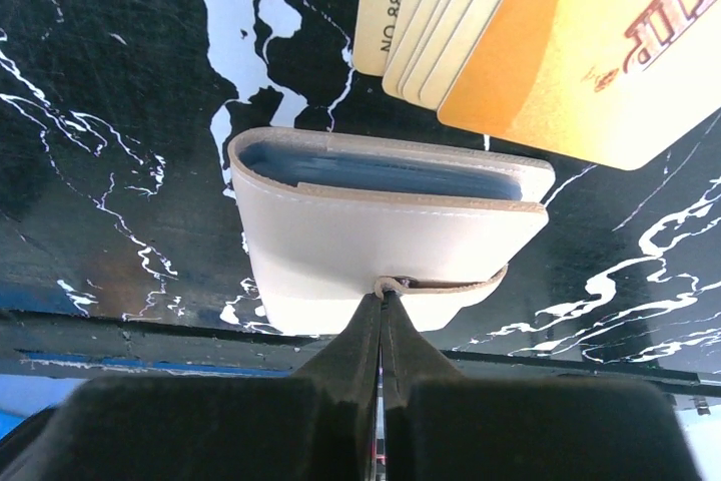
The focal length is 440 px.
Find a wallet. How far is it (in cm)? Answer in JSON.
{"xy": [378, 215], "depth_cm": 10.8}
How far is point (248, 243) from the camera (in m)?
0.13
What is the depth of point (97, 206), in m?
0.13
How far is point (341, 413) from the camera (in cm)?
4.3
